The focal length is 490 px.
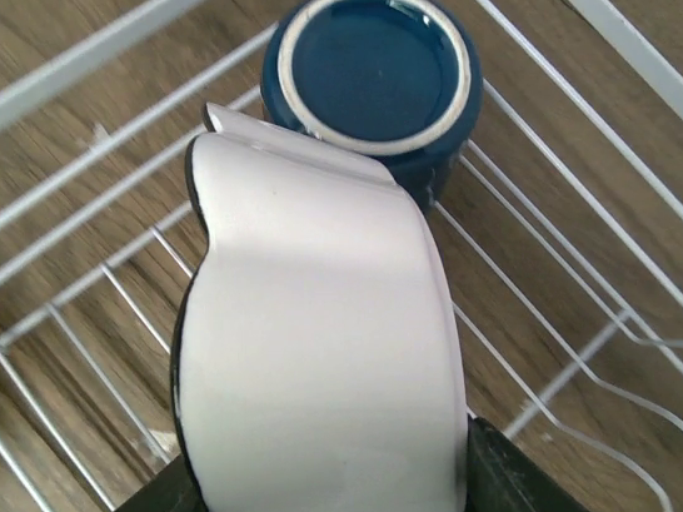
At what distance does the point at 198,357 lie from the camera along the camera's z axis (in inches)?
2.64

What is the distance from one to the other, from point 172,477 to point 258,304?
0.028 metres

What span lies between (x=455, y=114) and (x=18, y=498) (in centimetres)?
25.8

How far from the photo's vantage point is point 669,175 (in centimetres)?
29.7

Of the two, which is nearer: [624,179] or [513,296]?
[513,296]

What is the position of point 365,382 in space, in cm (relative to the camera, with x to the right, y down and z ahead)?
(0.4, 2.0, 7.6)

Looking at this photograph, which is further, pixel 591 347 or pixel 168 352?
pixel 591 347

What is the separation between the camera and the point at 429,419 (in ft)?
0.261

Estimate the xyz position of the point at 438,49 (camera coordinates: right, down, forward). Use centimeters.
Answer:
(3.5, -7.5, 17.9)

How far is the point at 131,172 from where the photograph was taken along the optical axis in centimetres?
26.4

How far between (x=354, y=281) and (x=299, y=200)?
0.017 meters

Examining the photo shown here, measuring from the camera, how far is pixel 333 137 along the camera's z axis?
16.8 cm

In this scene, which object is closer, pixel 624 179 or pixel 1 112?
pixel 1 112

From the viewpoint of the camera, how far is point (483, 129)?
0.291 m

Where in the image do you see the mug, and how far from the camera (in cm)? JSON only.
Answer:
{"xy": [375, 70], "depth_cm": 18.0}

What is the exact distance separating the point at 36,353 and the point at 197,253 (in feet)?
0.302

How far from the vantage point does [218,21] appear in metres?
0.289

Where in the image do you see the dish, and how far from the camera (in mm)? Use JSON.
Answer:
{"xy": [319, 371], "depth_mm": 73}

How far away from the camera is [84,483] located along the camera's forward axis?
0.228 meters
